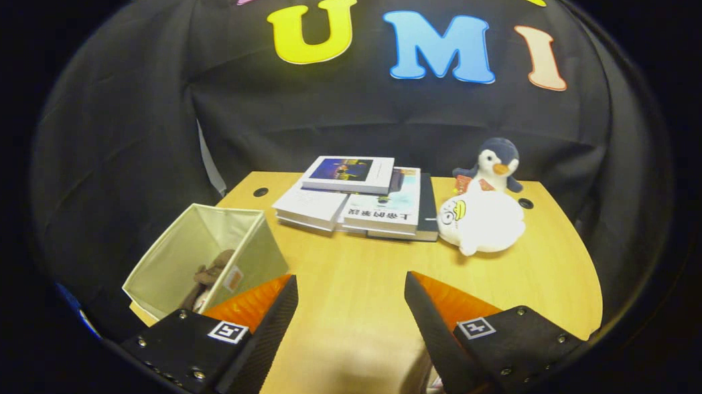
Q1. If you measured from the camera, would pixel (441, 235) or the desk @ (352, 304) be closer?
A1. Going with the desk @ (352, 304).

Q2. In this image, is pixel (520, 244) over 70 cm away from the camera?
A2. no

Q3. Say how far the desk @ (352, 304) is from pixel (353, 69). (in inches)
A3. It's about 29.2 in.

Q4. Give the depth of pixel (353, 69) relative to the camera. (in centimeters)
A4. 60.5 cm.

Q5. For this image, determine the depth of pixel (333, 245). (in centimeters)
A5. I'd say 47.8 cm.

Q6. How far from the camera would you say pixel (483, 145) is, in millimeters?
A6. Roughly 450 mm from the viewpoint.

